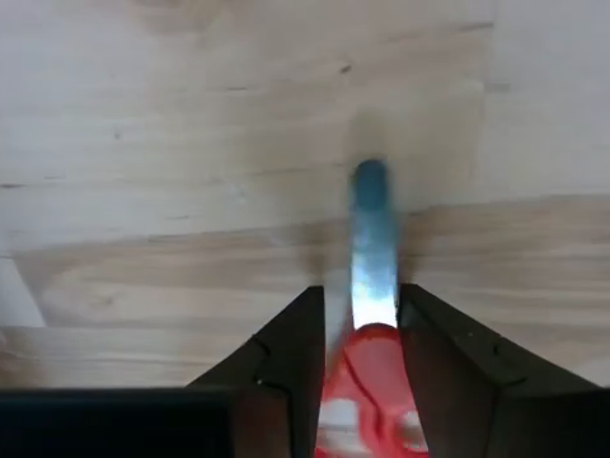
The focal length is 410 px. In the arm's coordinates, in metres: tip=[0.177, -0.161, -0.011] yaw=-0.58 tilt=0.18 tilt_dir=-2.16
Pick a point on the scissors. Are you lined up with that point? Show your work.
Scissors: pixel (367, 369)
Where the gripper would land: (367, 304)
Offset right in the image: about 0.000 m
Offset up in the image: about -0.015 m
Image right, in the arm's axes = (cos(yaw), sin(yaw)) = (cos(-0.58), sin(-0.58)) = (0.836, -0.548)
Image up, in the arm's axes = (-sin(yaw), cos(yaw)) = (0.548, 0.836)
Move = offset right * image right + offset up * image up = 0.000 * (0.836, -0.548) + (-0.015) * (0.548, 0.836) = (-0.008, -0.013) m
Target = tip + move = (0.177, -0.161) + (-0.008, -0.013) = (0.169, -0.174) m
Distance to move = sqrt((-0.008)^2 + (-0.013)^2) = 0.015 m
Lined up (within 0.02 m)? 0.015 < 0.02, so yes
